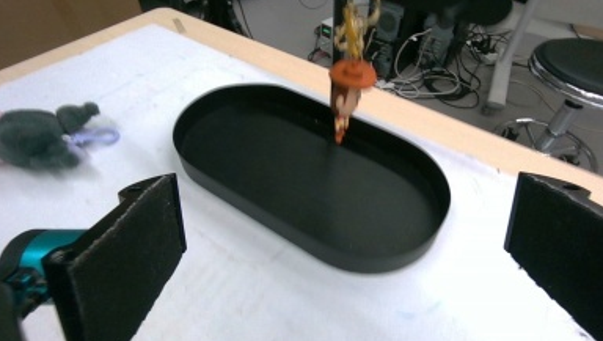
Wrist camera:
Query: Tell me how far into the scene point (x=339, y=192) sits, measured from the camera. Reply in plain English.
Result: I'd say 34 centimeters.
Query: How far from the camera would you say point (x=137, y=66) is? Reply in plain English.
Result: 50 centimeters from the camera.
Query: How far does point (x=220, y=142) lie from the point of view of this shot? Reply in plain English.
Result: Around 39 centimeters.
